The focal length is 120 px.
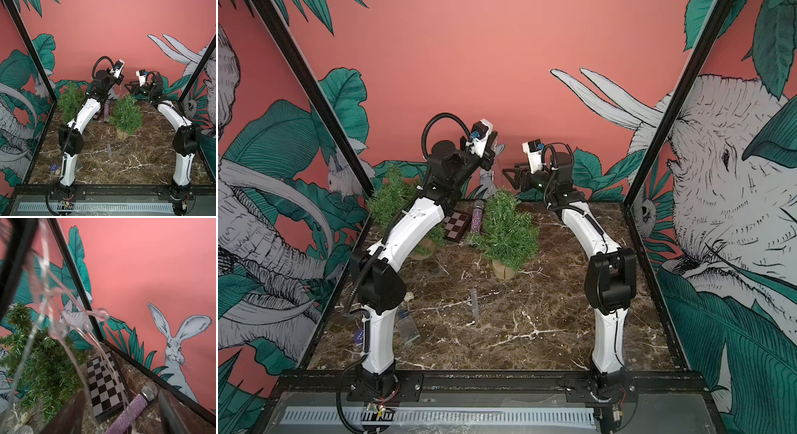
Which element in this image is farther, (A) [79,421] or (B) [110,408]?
(B) [110,408]

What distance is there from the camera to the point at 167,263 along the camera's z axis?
0.259 metres

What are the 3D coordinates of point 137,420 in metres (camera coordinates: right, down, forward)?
(0.095, 0.282, 0.372)

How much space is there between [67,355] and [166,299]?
32.1cm

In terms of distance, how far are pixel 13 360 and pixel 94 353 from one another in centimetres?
43.2

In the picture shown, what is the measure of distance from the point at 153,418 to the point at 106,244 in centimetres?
53.3

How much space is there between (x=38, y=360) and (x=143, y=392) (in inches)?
12.87

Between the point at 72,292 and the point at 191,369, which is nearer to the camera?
the point at 191,369

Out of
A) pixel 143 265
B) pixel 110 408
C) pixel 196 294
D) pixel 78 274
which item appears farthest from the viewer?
pixel 78 274

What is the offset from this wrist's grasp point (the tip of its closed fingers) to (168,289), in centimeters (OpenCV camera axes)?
(13.8, -13.5, 18.9)

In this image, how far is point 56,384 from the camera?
0.358 metres

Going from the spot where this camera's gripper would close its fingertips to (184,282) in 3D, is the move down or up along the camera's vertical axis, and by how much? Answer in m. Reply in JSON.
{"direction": "up", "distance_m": 0.139}

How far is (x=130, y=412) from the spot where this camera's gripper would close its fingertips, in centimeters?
33.6

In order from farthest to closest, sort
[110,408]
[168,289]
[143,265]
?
[110,408], [143,265], [168,289]

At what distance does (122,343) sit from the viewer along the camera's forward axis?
0.634m

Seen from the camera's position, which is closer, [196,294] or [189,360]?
[196,294]

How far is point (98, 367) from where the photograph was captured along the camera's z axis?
57.7 centimetres

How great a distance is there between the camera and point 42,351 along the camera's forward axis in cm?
34.3

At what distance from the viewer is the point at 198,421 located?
0.312 m

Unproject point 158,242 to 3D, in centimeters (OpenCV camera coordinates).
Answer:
(11.0, -16.7, 25.4)

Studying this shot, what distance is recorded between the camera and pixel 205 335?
0.255 metres

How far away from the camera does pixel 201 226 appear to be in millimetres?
186

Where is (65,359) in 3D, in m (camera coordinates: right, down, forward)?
(-0.127, 0.096, 0.379)

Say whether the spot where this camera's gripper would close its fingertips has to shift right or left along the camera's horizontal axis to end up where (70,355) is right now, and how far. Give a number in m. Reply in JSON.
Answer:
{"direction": "left", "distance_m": 0.120}

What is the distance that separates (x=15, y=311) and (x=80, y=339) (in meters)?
0.493

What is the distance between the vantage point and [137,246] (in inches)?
11.87

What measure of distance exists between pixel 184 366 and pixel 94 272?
1.573 ft
